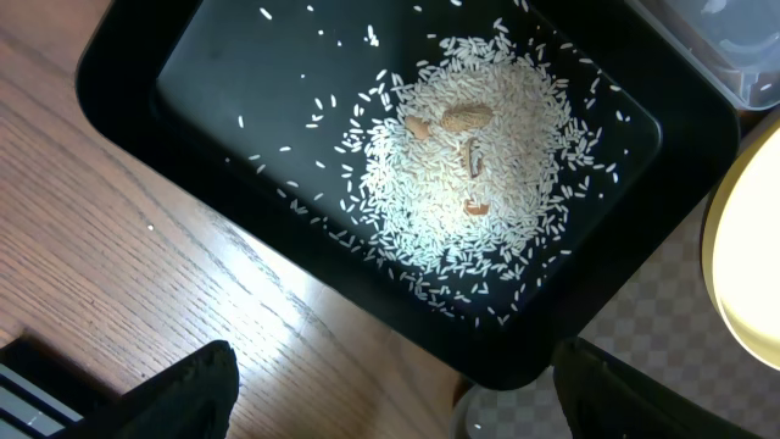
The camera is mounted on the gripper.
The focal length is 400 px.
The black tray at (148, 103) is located twenty centimetres from the end effector's fingertips.
